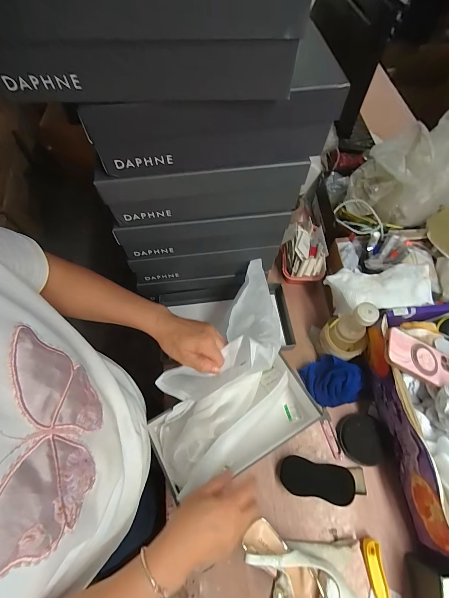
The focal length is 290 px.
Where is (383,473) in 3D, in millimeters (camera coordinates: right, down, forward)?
(305, 335, 555)

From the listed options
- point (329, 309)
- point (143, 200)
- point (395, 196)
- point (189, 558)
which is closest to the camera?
point (189, 558)

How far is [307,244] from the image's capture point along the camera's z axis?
0.704 meters

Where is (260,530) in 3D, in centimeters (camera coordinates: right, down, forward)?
(5.8, 37.3, 46.7)

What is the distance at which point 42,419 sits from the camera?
25.7cm

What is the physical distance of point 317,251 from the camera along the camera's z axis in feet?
2.265

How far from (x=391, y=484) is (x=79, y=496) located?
554mm

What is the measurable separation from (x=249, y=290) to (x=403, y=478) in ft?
1.495

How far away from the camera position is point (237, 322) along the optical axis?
1.832 feet

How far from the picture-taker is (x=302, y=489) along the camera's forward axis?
545mm

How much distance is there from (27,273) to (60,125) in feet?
4.910

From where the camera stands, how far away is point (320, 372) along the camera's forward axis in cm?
62.6

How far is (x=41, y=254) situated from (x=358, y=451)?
642 millimetres

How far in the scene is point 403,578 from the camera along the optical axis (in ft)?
1.610

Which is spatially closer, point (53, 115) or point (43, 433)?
point (43, 433)

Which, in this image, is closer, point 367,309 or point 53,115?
point 367,309

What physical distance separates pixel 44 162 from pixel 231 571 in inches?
72.16

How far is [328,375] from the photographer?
0.612 metres

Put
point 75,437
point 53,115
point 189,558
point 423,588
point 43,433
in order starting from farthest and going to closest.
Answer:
1. point 53,115
2. point 423,588
3. point 189,558
4. point 75,437
5. point 43,433

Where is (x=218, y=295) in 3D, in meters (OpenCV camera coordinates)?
(-0.016, -0.010, 0.719)

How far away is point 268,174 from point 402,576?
27.49 inches

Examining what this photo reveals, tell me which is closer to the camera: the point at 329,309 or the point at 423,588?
the point at 423,588

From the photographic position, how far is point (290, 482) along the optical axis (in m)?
0.553
